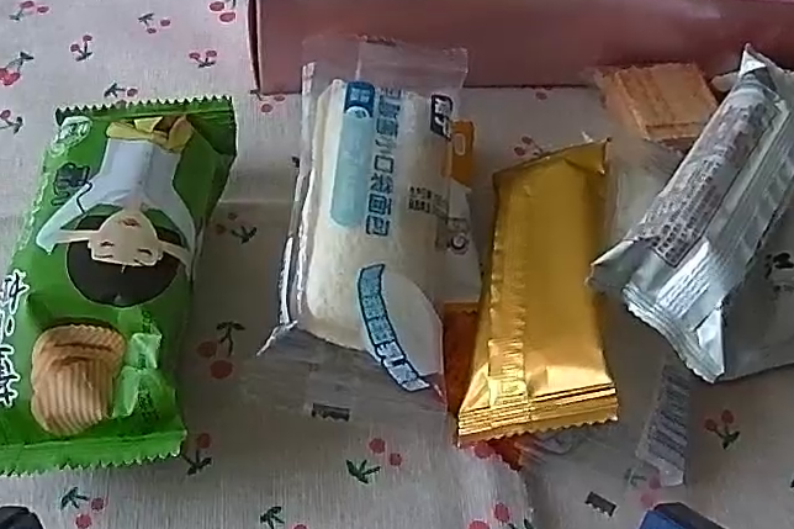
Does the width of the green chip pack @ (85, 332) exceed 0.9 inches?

Yes.

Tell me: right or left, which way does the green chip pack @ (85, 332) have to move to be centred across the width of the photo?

Right.

